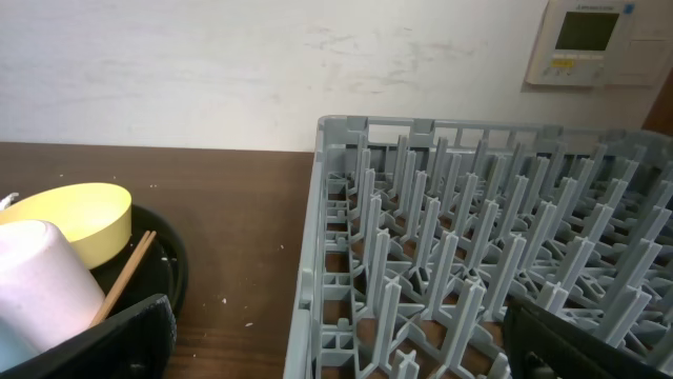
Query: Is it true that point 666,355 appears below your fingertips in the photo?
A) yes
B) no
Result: A
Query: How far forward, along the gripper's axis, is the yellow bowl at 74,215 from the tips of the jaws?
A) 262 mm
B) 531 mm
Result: A
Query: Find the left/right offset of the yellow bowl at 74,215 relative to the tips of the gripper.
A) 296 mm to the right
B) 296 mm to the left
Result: B
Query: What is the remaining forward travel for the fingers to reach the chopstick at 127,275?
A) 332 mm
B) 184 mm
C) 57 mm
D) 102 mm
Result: B
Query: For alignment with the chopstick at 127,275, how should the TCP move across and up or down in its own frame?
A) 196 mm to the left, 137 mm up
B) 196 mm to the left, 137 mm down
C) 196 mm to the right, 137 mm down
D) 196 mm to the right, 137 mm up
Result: B
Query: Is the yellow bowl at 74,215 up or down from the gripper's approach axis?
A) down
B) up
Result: A
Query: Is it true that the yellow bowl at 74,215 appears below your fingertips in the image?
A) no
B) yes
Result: A
